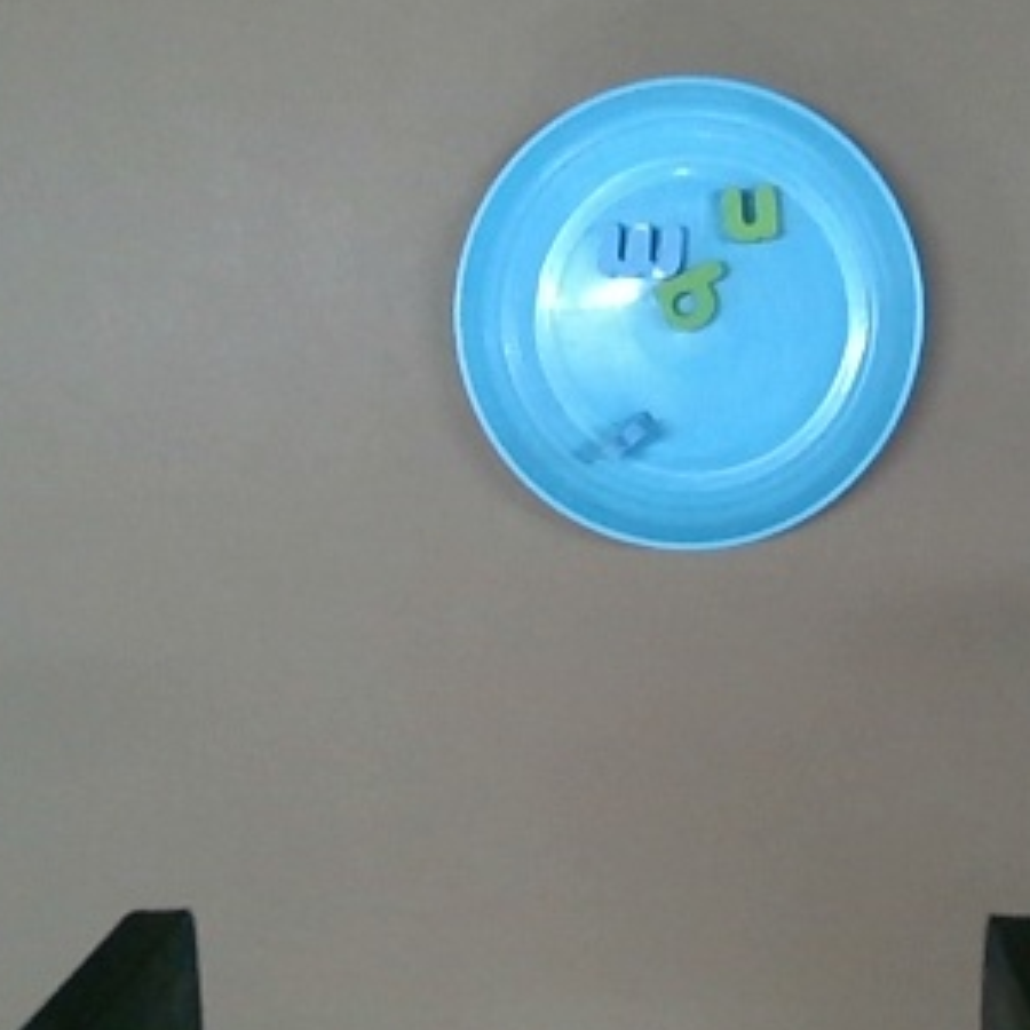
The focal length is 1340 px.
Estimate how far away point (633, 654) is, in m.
0.609
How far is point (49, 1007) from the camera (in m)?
0.125
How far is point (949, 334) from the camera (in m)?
0.581
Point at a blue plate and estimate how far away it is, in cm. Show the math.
Location: (688, 283)
Opposite edges: (454, 314), (921, 314)
Size in pixels = 921 − 454 = 467 px
Actual size ≈ 19.9 cm
Depth = focal length × actual size ÷ size in pixels = 1340 × 19.9 ÷ 467 = 57.1 cm
